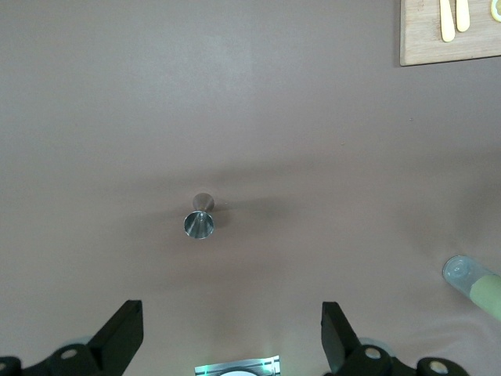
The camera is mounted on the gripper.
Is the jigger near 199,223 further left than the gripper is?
Yes

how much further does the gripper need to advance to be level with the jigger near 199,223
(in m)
0.321 m

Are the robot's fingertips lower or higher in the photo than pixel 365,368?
Higher

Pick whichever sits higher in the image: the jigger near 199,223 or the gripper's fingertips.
The jigger near 199,223

